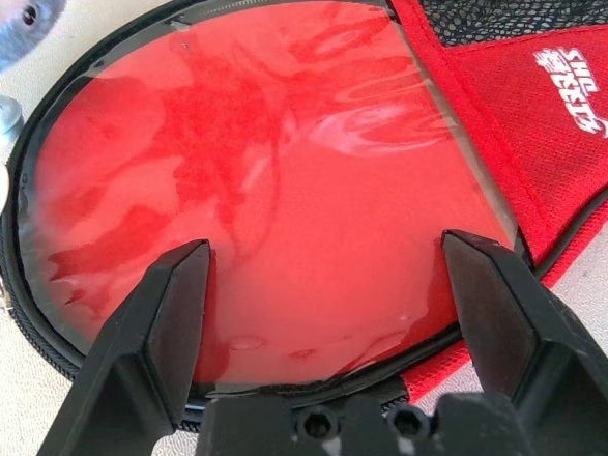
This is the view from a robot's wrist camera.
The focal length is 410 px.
Question: i need the depth for point 109,274
Answer: ~5.1 inches

Question: Work out how far point 425,362 is from the camera's viewpoint.
Answer: ~4.4 inches

Question: Depth of point 183,117 from the viewer?
Answer: ~6.1 inches

Question: So how far away from us is point 382,358 in this picture?
Answer: ~4.5 inches

Question: Can you tell how far point 171,292 is from the camera?
Answer: ~3.6 inches

Question: What distance is point 51,283 from the camera at?
Answer: ~5.1 inches

Question: Checking: how far is point 396,159 from my camera right now?
Answer: ~5.6 inches

